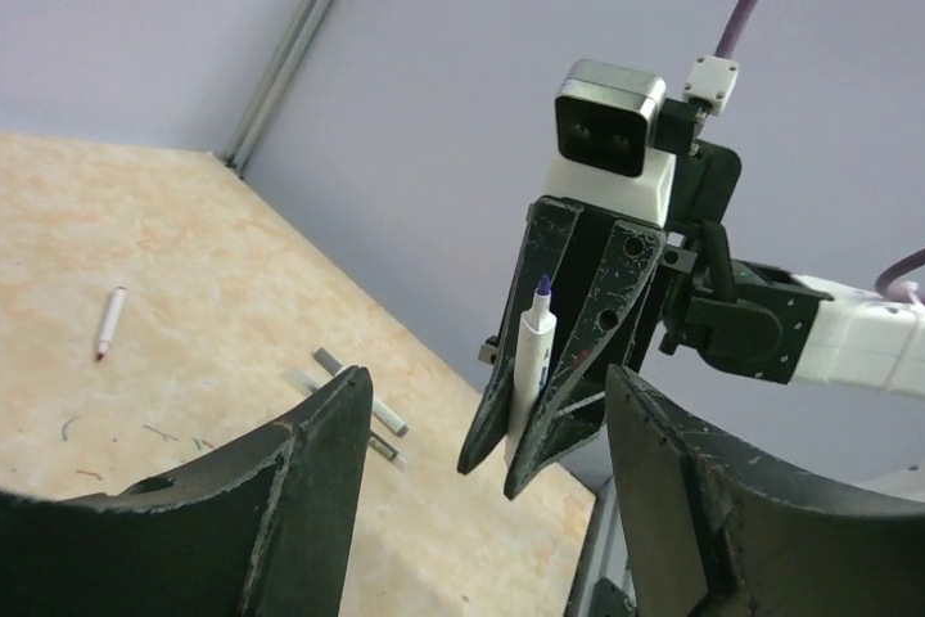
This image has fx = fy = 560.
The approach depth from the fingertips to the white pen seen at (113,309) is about 20.2 cm.
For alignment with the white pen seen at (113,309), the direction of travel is left.
